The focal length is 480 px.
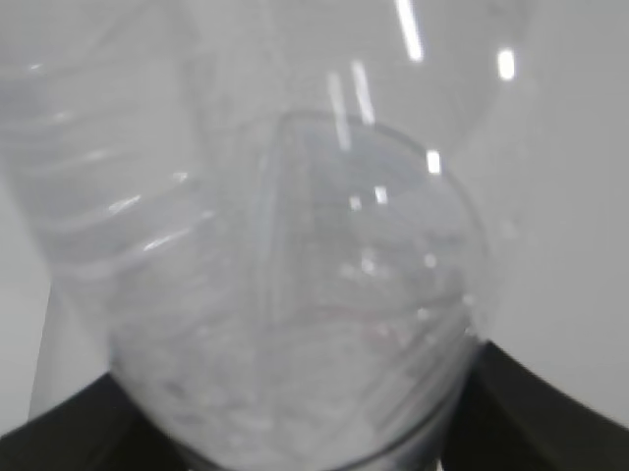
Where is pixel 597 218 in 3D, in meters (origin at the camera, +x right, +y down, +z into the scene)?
(0.177, 0.000, 0.308)

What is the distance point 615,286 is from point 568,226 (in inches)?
1.75

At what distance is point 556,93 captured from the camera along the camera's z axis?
326mm

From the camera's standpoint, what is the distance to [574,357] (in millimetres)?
295

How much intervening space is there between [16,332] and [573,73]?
0.453 m

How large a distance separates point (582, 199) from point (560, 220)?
0.062 feet

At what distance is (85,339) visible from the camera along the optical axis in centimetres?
42.9

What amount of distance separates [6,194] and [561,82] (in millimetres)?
419

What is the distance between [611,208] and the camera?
1.011 feet

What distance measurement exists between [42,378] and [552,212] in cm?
42.4

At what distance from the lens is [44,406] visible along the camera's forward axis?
408 millimetres

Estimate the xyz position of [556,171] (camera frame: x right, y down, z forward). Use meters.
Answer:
(0.157, -0.031, 0.318)

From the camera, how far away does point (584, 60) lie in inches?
12.92

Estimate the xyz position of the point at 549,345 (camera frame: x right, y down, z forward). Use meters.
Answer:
(0.144, 0.079, 0.300)

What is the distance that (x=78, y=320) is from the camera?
0.438 m

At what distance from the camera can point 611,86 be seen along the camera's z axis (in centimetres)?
32.3

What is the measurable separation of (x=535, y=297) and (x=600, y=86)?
148 mm

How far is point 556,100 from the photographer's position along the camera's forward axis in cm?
32.5
